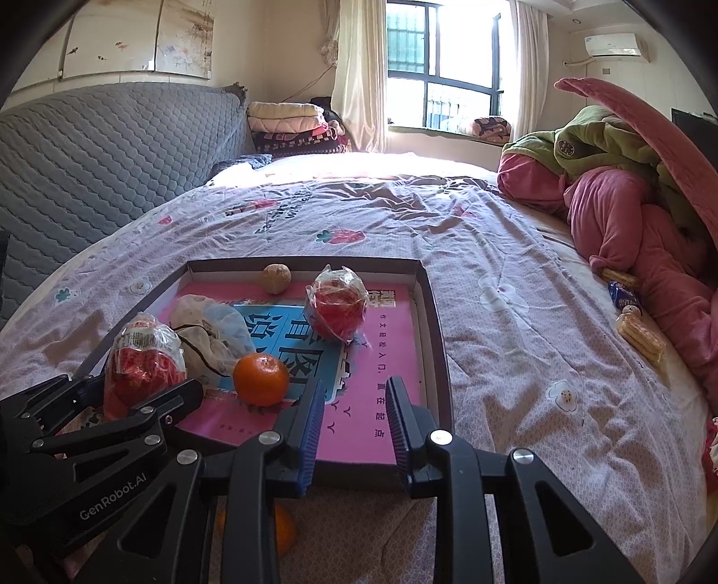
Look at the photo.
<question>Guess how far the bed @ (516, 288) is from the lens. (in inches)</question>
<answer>12 inches.</answer>
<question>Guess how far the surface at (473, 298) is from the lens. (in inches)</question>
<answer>11 inches.</answer>
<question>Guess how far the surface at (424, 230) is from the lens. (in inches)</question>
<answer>17 inches.</answer>
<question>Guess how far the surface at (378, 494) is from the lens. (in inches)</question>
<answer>5 inches.</answer>
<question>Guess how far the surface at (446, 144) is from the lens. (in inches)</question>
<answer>89 inches.</answer>
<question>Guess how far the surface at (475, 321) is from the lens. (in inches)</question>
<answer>10 inches.</answer>
